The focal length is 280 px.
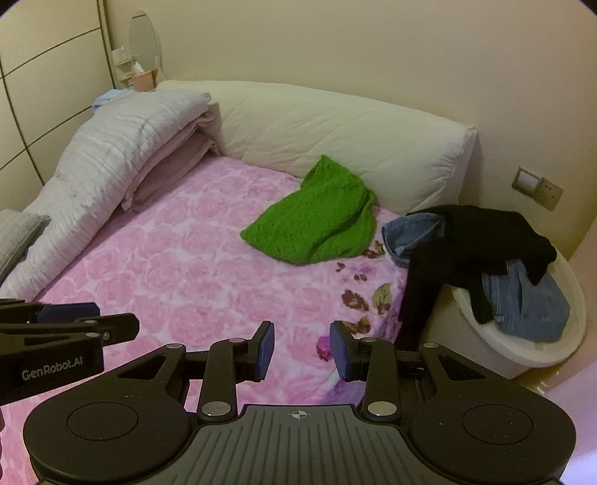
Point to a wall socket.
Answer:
[537, 188]

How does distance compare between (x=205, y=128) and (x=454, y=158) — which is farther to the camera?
(x=205, y=128)

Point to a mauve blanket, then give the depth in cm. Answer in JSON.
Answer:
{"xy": [167, 175], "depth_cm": 95.3}

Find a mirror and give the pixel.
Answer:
(140, 54)

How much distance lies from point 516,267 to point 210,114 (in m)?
1.145

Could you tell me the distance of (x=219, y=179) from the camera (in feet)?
3.178

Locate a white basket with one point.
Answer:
(534, 349)

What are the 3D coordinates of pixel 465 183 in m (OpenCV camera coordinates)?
(0.572, -0.211, 0.831)

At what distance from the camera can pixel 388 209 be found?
0.802 metres

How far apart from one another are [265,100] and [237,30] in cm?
44.0

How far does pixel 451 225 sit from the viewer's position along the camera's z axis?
58.2 centimetres

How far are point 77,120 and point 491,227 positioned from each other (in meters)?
2.220

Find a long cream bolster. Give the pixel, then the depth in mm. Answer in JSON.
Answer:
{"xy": [337, 130], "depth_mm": 788}

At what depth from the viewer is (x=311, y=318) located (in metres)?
0.581

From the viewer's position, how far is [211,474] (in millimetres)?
35

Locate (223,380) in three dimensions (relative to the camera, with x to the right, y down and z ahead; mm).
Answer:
(-20, 37, 66)

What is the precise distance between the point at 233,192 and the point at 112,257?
444 mm

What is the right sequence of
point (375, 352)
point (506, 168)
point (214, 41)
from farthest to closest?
1. point (214, 41)
2. point (506, 168)
3. point (375, 352)

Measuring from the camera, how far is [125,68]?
135.4cm

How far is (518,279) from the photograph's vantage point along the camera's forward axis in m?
0.506

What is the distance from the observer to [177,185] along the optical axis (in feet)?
3.155

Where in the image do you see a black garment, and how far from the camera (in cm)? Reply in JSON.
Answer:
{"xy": [477, 243], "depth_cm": 53.3}

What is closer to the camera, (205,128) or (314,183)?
(314,183)
